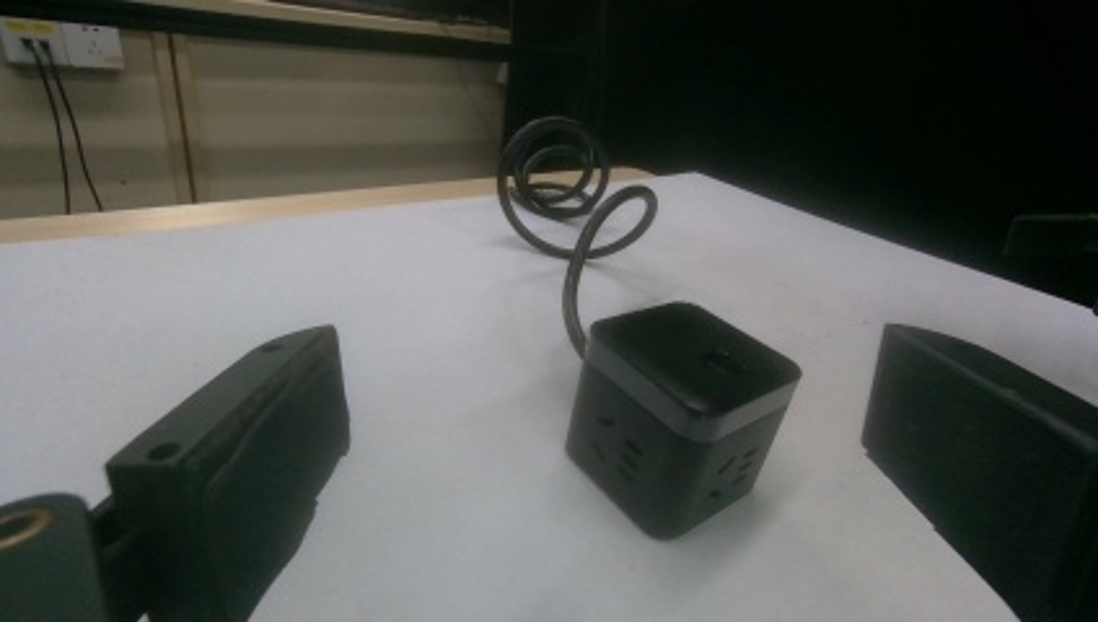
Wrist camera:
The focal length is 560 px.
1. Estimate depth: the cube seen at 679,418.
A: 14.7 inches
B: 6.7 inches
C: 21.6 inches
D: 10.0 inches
B: 6.7 inches
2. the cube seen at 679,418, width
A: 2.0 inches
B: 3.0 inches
B: 3.0 inches
